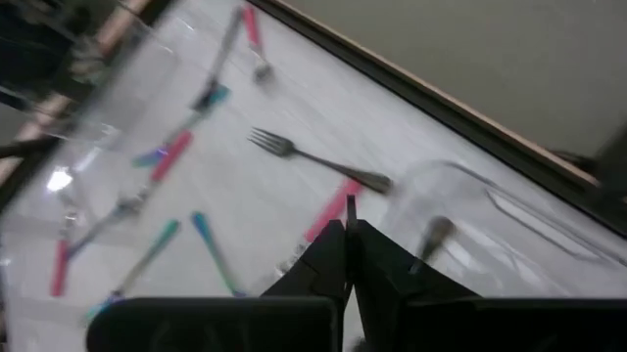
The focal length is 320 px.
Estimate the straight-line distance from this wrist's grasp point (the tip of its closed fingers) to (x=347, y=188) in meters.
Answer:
0.254

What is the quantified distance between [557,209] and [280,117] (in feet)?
1.090

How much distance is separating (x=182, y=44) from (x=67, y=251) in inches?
17.15

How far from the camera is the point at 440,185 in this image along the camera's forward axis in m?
0.326

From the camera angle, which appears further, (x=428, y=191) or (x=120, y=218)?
(x=120, y=218)

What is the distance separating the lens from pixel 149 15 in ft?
2.219

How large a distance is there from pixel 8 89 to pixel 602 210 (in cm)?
87.8

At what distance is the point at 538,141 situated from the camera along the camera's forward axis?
0.301m

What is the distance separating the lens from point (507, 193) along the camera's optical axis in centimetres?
29.7

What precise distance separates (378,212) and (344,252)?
27.1cm

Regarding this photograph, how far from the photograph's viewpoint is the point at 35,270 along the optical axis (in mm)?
583

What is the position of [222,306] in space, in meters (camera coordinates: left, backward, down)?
(0.010, -0.035, 0.014)

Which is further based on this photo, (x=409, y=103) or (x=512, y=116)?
(x=409, y=103)

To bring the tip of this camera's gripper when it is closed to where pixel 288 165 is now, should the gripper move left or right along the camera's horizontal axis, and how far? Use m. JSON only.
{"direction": "left", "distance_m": 0.045}

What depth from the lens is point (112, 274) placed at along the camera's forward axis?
493 mm

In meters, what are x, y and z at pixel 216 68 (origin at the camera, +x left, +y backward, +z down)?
(0.169, -0.540, -0.187)

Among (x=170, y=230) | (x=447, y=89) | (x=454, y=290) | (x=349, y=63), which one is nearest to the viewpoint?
(x=454, y=290)

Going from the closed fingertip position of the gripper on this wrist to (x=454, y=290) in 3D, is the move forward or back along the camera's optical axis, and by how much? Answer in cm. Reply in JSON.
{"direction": "back", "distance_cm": 4.9}

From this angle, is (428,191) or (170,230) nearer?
(428,191)

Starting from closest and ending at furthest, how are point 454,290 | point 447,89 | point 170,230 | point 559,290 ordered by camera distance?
point 454,290 < point 559,290 < point 447,89 < point 170,230

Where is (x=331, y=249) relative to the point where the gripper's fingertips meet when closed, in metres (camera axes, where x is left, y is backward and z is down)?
(0.006, 0.029, 0.000)

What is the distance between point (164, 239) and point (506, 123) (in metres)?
0.468

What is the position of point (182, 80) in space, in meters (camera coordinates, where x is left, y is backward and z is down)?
(0.239, -0.572, -0.177)

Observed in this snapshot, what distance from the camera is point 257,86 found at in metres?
0.486

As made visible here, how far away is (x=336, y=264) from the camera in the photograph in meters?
0.072

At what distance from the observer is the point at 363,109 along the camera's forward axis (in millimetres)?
393

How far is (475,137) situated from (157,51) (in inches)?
24.36
